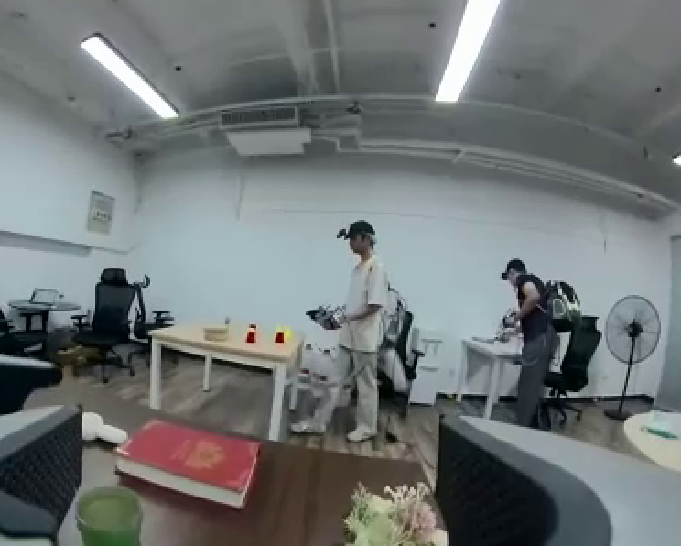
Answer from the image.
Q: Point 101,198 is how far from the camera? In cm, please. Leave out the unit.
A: 288
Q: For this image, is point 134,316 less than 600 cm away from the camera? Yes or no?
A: Yes
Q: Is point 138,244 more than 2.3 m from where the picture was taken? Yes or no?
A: Yes
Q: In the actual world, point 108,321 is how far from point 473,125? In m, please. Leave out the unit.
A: 5.19
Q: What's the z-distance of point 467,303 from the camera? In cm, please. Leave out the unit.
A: 345
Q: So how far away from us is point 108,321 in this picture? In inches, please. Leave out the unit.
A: 94
